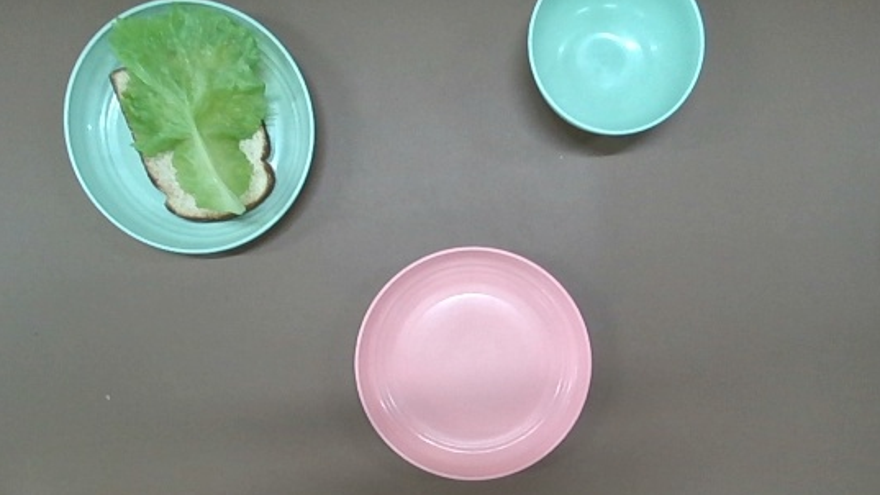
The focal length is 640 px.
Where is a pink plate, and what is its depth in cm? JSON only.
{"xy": [474, 341], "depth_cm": 55.3}
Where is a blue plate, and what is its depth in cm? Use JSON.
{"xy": [107, 163], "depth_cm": 52.8}
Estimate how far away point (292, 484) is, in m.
0.57
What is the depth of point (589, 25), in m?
0.52
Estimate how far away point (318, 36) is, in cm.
52.9
